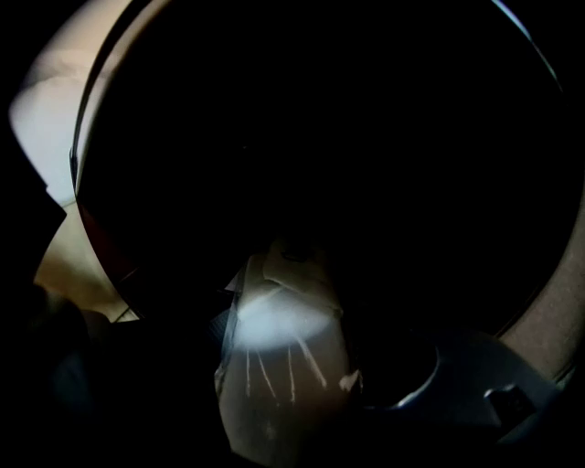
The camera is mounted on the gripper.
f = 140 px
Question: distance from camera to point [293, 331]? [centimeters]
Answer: 8.0

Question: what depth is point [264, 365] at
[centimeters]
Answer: 6.0

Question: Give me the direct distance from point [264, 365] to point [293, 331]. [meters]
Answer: 0.028

